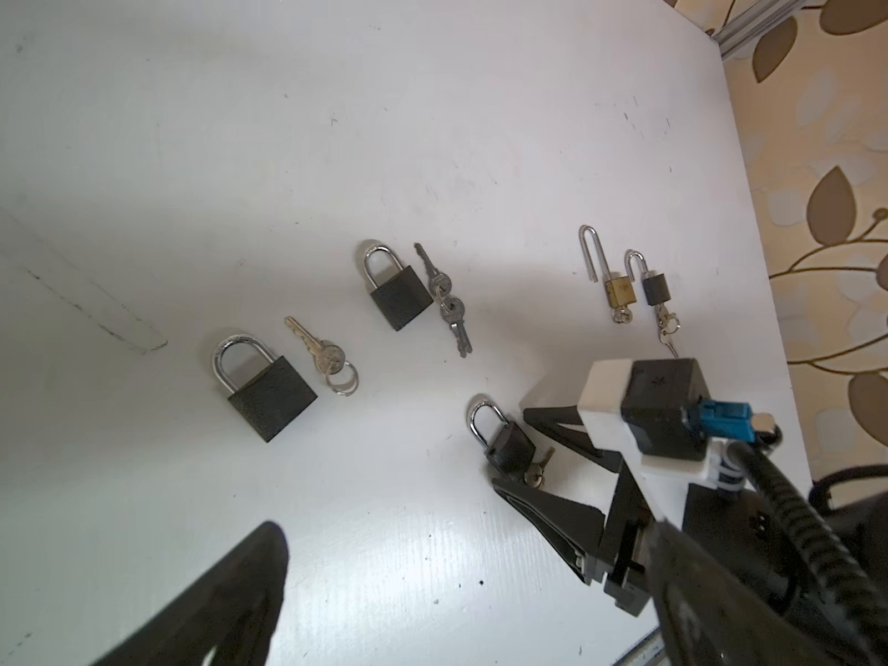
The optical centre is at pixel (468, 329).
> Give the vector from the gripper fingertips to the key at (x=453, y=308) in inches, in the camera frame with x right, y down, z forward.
(-0.4, -2.6, 6.7)
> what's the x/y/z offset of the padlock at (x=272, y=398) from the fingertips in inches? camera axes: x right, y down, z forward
(-3.9, -0.8, 3.7)
